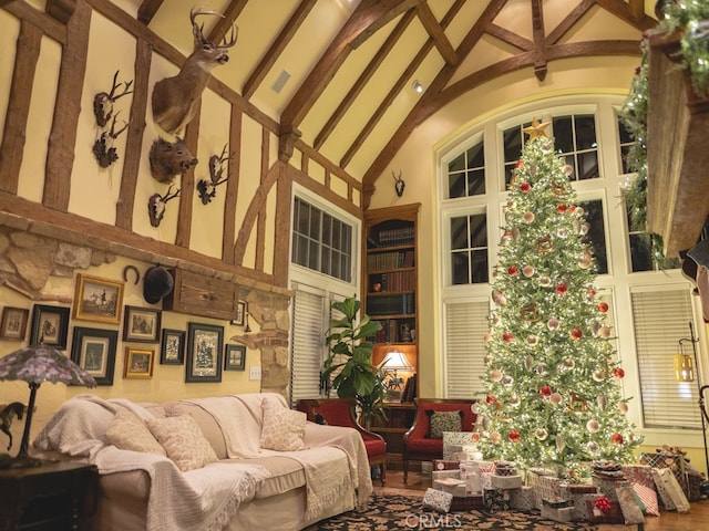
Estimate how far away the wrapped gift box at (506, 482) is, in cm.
464.5
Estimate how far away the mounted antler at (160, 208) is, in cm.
441.8
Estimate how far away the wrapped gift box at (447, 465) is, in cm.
493.0
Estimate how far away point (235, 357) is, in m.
5.117
